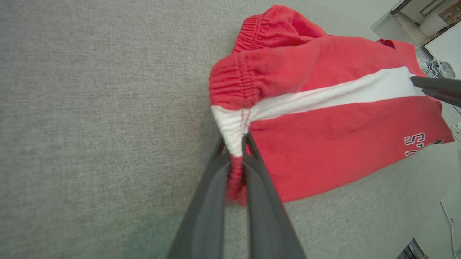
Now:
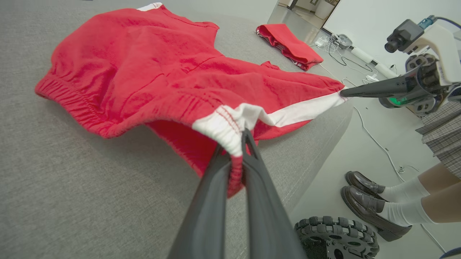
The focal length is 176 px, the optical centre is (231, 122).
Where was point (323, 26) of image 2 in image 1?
[425, 46]
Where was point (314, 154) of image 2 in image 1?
[420, 241]
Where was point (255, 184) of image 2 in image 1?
on the gripper
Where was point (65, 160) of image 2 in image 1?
[176, 193]
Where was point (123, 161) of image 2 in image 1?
[235, 210]
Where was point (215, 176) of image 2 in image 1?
on the gripper
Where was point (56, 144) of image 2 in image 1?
[170, 167]
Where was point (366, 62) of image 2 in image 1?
out of view
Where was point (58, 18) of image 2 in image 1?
out of view
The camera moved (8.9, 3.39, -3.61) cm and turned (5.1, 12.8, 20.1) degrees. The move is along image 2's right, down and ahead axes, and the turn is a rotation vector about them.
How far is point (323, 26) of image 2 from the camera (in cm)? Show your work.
In image 1: (425, 46)
Lens distortion: too large to triangulate
Depth ≈ 359.0 cm
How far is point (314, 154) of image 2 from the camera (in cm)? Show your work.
In image 1: (420, 241)
Lens distortion: too large to triangulate
Depth ≈ 27.0 cm
